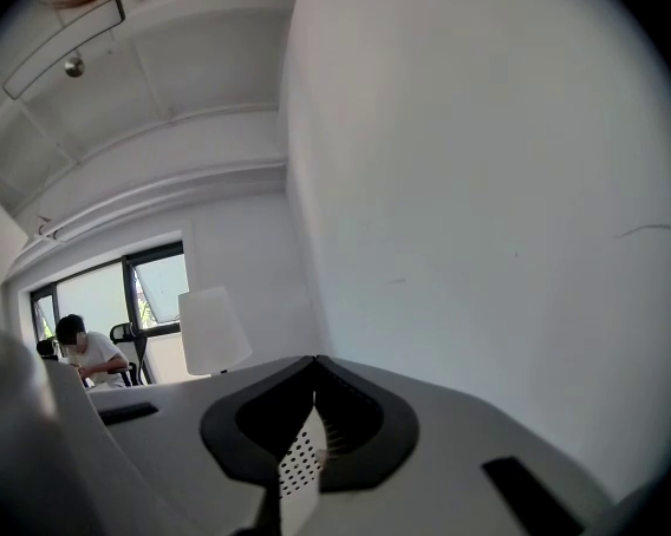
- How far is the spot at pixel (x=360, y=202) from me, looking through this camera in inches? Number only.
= 19.5
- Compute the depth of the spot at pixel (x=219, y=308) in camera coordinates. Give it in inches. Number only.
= 13.1
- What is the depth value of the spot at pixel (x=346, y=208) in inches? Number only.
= 22.9
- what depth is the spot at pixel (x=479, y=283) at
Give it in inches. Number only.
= 9.3
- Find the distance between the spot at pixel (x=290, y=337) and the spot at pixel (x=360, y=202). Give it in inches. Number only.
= 53.9
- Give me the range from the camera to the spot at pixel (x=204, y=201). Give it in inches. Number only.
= 53.9
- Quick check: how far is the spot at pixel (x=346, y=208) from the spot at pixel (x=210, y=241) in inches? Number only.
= 55.3
